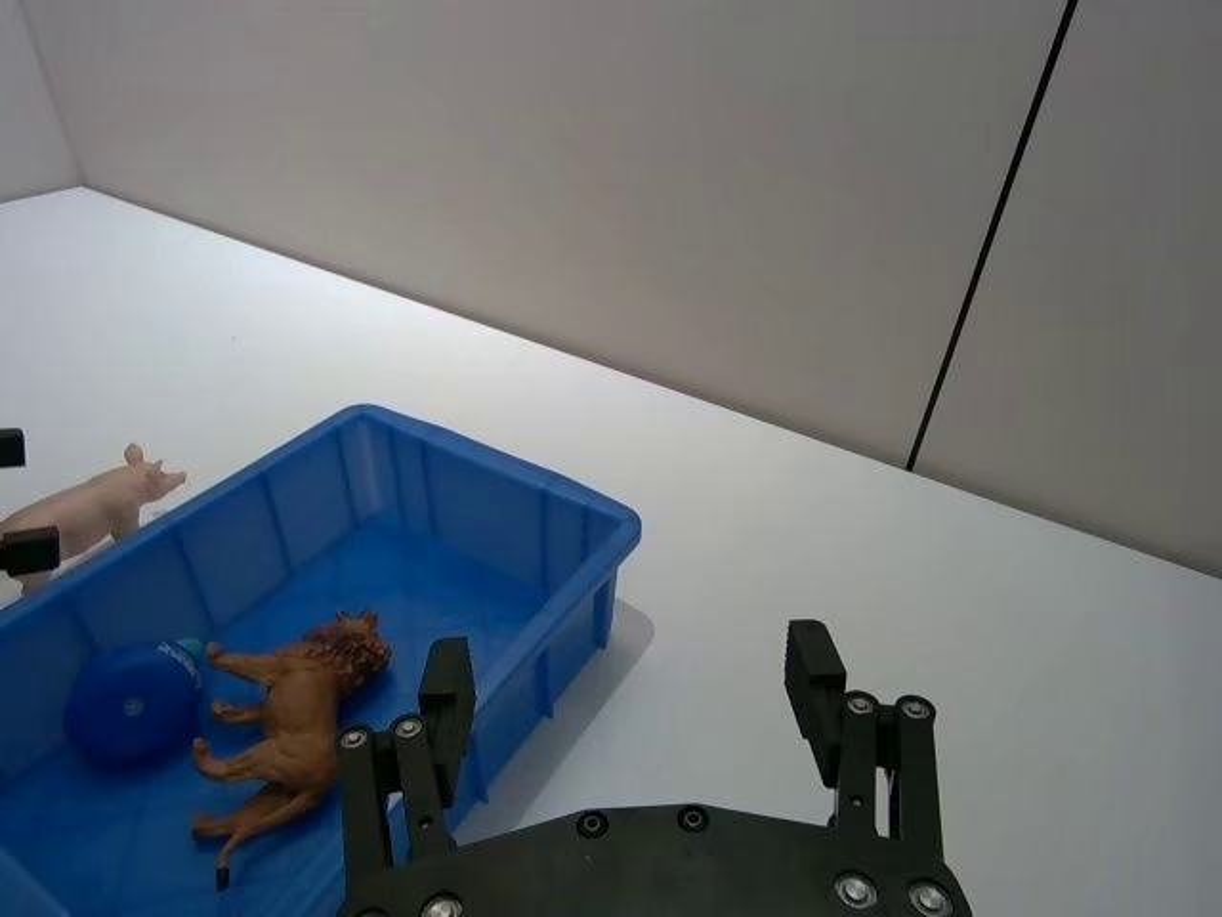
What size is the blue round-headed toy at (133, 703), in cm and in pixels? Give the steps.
True size ≈ 4.7 cm
Endpoints: (133, 644), (133, 765)
Size in the image = 765 − 644 = 121 px
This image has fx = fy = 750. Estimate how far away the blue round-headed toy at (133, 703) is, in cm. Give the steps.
Depth = focal length × true size ÷ size in the image = 750 × 4.7 ÷ 121 = 29.1 cm
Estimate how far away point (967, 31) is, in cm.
37.3
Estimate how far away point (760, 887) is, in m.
0.100
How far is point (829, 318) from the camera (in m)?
0.488
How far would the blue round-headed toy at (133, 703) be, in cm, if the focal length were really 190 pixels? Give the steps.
Depth = focal length × true size ÷ size in the image = 190 × 4.7 ÷ 121 = 7.4 cm
